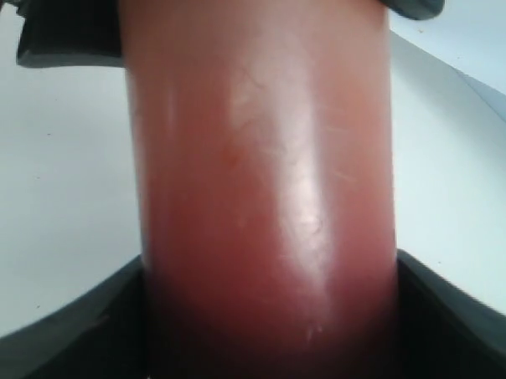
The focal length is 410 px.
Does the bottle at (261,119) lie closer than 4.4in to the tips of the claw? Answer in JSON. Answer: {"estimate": true}
